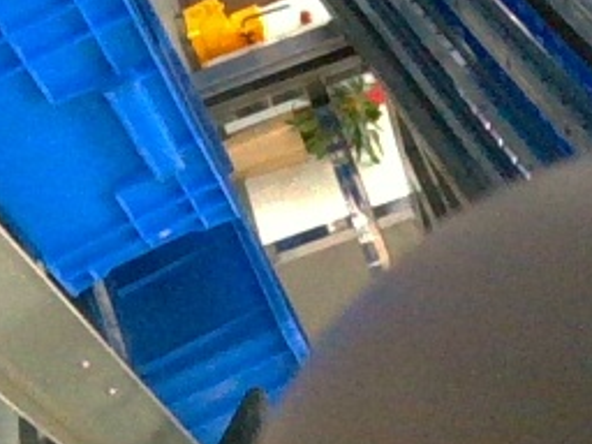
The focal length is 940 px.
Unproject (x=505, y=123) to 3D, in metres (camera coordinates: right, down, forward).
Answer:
(0.239, -0.112, 1.076)

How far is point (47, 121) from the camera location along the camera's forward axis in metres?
0.623

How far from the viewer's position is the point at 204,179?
726 millimetres

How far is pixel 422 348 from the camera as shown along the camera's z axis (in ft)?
0.230

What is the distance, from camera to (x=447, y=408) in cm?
6.6

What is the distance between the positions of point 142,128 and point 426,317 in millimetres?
586

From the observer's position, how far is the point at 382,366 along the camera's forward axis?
72 millimetres

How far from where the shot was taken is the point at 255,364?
3.010 feet

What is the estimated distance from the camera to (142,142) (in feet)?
2.123

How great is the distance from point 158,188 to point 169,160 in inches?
1.52

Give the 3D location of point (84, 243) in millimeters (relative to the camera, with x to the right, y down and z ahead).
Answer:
(-167, 19, 727)

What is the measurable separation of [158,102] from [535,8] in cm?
45.7

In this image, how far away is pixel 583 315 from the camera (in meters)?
0.065

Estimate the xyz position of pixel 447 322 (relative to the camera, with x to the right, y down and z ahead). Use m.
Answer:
(0.011, 0.008, 0.070)

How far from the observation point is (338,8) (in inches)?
60.79

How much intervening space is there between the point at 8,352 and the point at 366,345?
668 millimetres
